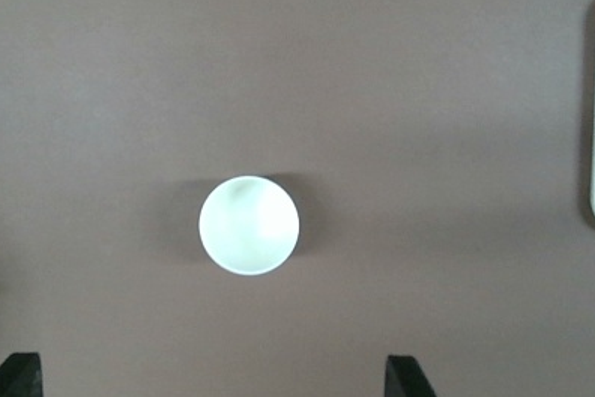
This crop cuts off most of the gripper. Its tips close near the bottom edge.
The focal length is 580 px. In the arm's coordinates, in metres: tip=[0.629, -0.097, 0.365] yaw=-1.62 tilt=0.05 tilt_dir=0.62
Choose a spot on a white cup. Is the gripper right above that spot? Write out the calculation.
White cup: pixel (250, 215)
Where the gripper would land: (251, 222)
Error right in the picture ≈ -0.001 m
Error up in the picture ≈ 0.006 m
Picture right, in the arm's axes = (cos(yaw), sin(yaw)) = (cos(-1.62), sin(-1.62)) = (-0.049, -0.999)
Picture up, in the arm's axes = (-sin(yaw), cos(yaw)) = (0.999, -0.049)
Move = error right · picture right + error up · picture up = -0.001 · (-0.049, -0.999) + 0.006 · (0.999, -0.049) = (0.006, 0.001) m
New position = tip + move = (0.629, -0.097) + (0.006, 0.001) = (0.635, -0.096) m
Length of the move = √(0.006² + 0.001²) = 0.006 m
Lined up (within 0.02 m)? 0.006 < 0.02, so yes
